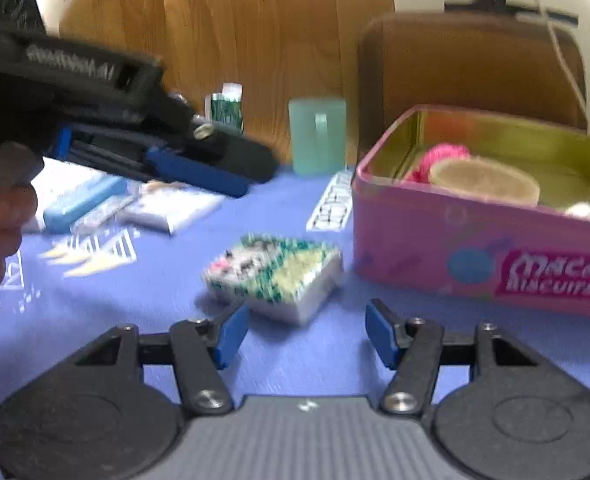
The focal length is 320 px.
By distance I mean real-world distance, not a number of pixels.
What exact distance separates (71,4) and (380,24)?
2.348 ft

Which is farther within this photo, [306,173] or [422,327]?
[306,173]

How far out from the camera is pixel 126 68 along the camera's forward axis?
0.227 feet

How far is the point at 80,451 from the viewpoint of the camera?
0.037 metres

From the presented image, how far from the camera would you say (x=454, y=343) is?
8.2cm

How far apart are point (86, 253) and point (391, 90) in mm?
423

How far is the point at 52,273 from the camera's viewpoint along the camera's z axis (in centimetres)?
24.3

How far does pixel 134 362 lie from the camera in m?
0.069

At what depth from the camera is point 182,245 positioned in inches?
10.61

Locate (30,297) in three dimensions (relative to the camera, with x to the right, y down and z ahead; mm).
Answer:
(-234, 53, 210)

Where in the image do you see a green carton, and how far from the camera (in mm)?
(227,110), 391 mm

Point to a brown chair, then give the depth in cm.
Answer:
(470, 68), 34.4 cm

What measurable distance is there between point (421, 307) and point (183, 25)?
22.83 inches

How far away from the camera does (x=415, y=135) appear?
0.397 meters

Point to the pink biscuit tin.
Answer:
(504,255)

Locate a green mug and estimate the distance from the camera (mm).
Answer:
(318, 140), 376 mm

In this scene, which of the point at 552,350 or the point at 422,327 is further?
the point at 552,350

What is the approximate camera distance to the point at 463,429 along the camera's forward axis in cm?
4.5

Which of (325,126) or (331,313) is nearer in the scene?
(331,313)

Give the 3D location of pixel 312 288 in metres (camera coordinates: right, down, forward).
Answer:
(0.009, 0.026, 0.172)

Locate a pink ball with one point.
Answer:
(443, 153)

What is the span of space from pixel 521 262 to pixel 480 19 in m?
0.377

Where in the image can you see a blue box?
[84,205]
